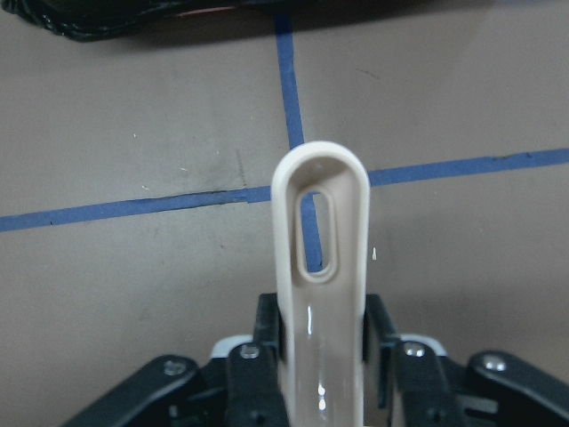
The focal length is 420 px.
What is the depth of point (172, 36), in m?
0.281
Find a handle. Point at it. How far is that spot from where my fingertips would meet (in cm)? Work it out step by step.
Where the fingertips would meet: pixel (321, 313), depth ≈ 15.9 cm
Handle: pixel (321, 304), depth ≈ 16.1 cm
Forward = object depth - fingertip depth = 16.1 - 15.9 = 0.2 cm
Right of the fingertips ≈ 0.0 cm
Down from the fingertips ≈ -0.3 cm
Total distance = √(forward² + right² + down²) = √(0.2² + 0.0² + (-0.3)²) = 0.4 cm
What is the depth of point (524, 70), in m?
0.267
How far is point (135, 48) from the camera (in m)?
0.282
